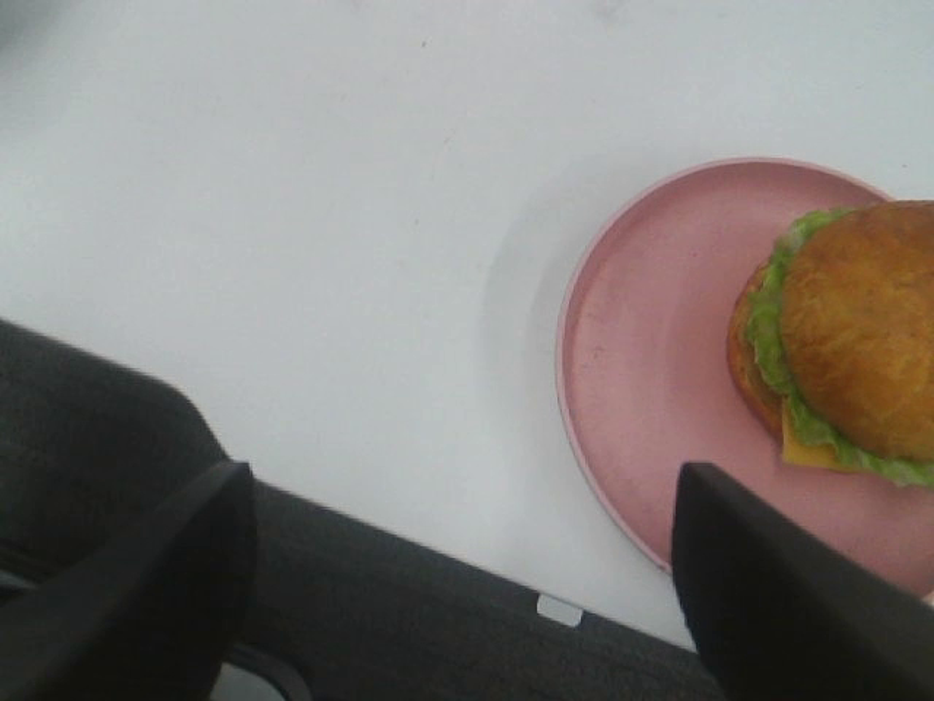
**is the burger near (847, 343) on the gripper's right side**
yes

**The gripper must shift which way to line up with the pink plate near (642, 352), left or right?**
right

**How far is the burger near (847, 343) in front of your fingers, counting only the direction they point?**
0.113 metres

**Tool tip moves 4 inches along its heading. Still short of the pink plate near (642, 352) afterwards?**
yes

